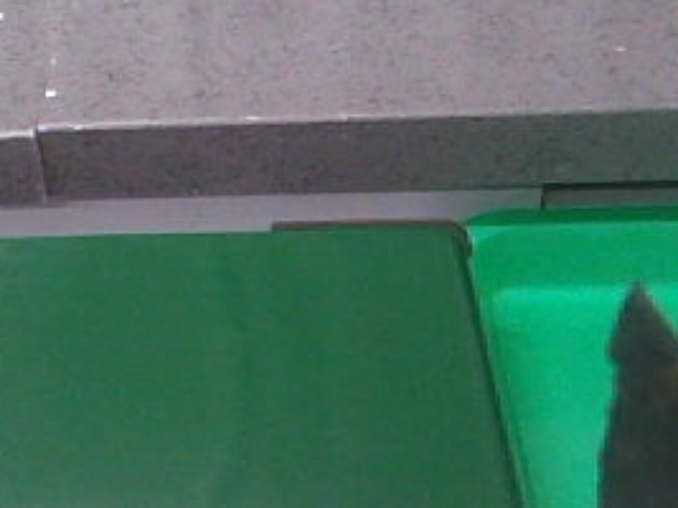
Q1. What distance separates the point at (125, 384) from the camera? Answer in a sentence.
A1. Along the camera's viewing axis, the point at (125, 384) is 0.45 m out.

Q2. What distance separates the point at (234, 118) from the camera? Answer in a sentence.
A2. Along the camera's viewing axis, the point at (234, 118) is 0.55 m out.

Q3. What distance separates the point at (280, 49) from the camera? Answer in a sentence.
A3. Along the camera's viewing axis, the point at (280, 49) is 0.59 m out.

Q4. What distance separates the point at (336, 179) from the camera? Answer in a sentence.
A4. Along the camera's viewing axis, the point at (336, 179) is 0.56 m out.

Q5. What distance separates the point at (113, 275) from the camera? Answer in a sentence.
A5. Along the camera's viewing axis, the point at (113, 275) is 0.50 m out.

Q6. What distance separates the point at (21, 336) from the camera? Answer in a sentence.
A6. Along the camera's viewing axis, the point at (21, 336) is 0.47 m out.

